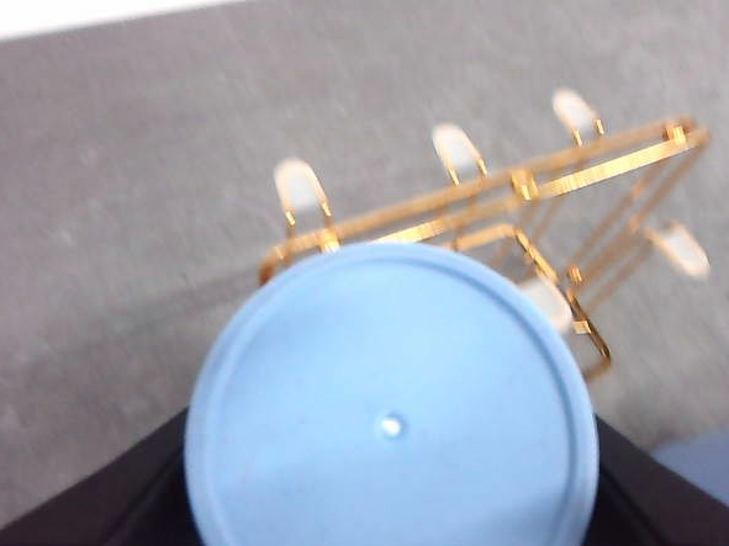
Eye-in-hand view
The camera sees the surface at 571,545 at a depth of 0.074 m.
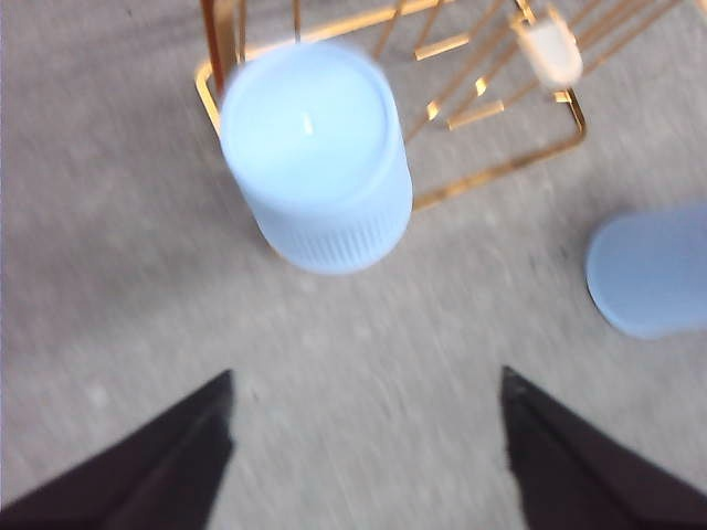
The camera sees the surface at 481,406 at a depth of 0.312 m.
